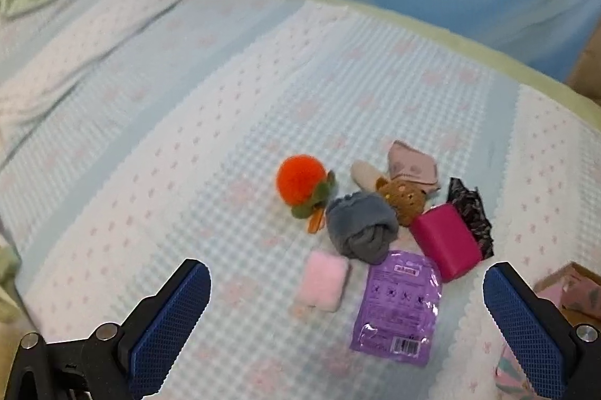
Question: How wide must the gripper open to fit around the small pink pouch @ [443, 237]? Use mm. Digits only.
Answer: 69

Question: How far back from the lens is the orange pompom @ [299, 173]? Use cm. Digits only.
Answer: 41.8

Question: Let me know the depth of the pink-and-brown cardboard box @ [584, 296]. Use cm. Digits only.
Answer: 34.4

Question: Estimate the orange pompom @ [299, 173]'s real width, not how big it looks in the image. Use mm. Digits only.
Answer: 68

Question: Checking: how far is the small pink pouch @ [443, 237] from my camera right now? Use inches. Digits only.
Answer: 16.4

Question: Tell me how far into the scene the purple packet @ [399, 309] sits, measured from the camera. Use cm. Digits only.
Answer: 40.1

